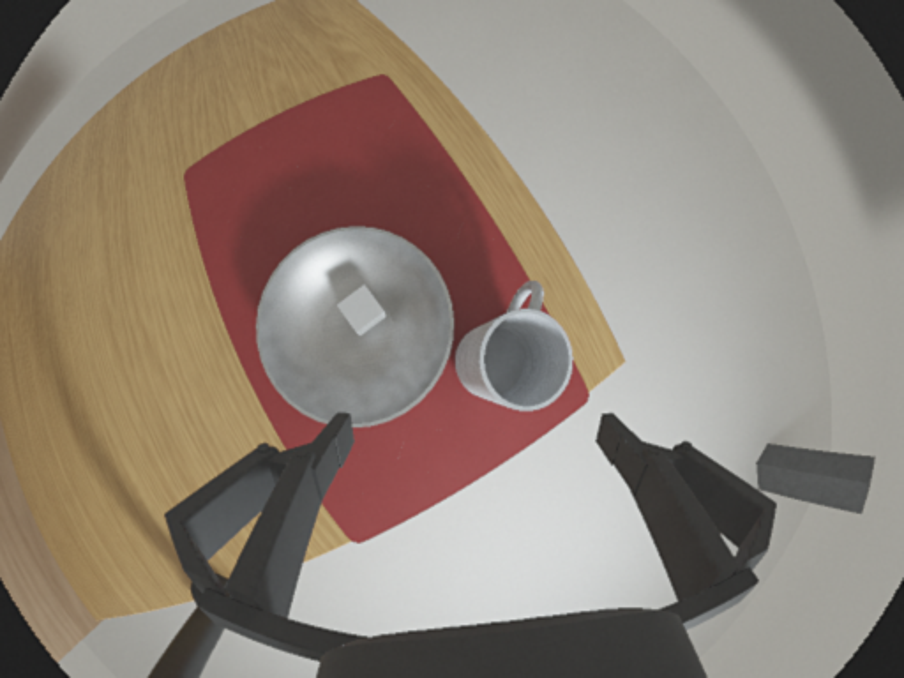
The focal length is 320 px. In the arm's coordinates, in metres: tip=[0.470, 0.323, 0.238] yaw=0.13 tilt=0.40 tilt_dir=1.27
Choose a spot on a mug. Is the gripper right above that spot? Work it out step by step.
Mug: at (518, 355)
Spot straight below the gripper: (430, 392)
Gap right in the image ~ 0.090 m
Gap up in the image ~ 0.038 m
Image right, in the arm's axes = (cos(yaw), sin(yaw)) = (cos(0.13), sin(0.13)) = (0.992, 0.130)
Image up, in the arm's axes = (-sin(yaw), cos(yaw)) = (-0.130, 0.992)
Move = gap right * image right + gap up * image up = 0.090 * (0.992, 0.130) + 0.038 * (-0.130, 0.992) = (0.084, 0.049) m
New position = tip + move = (0.470, 0.323) + (0.084, 0.049) = (0.554, 0.372) m
Distance to move = sqrt(0.084**2 + 0.049**2) = 0.097 m
Lined up (within 0.02 m)? 0.097 >= 0.02, so no
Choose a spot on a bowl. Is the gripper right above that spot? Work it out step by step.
Bowl: at (331, 348)
Spot straight below the gripper: (430, 392)
Gap right in the image ~ -0.098 m
Gap up in the image ~ 0.040 m
Image right, in the arm's axes = (cos(yaw), sin(yaw)) = (cos(0.13), sin(0.13)) = (0.992, 0.130)
Image up, in the arm's axes = (-sin(yaw), cos(yaw)) = (-0.130, 0.992)
Move = gap right * image right + gap up * image up = -0.098 * (0.992, 0.130) + 0.040 * (-0.130, 0.992) = (-0.102, 0.027) m
New position = tip + move = (0.470, 0.323) + (-0.102, 0.027) = (0.368, 0.350) m
Distance to move = sqrt((-0.102)**2 + 0.027**2) = 0.106 m
Lined up (within 0.02 m)? 0.106 >= 0.02, so no
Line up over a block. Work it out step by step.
Block: at (362, 309)
Spot straight below the gripper: (430, 392)
Gap right in the image ~ -0.064 m
Gap up in the image ~ 0.073 m
Image right, in the arm's axes = (cos(yaw), sin(yaw)) = (cos(0.13), sin(0.13)) = (0.992, 0.130)
Image up, in the arm's axes = (-sin(yaw), cos(yaw)) = (-0.130, 0.992)
Move = gap right * image right + gap up * image up = -0.064 * (0.992, 0.130) + 0.073 * (-0.130, 0.992) = (-0.073, 0.064) m
New position = tip + move = (0.470, 0.323) + (-0.073, 0.064) = (0.397, 0.387) m
Distance to move = sqrt((-0.073)**2 + 0.064**2) = 0.097 m
Lined up to begin with (within 0.02 m)? 0.097 >= 0.02, so no
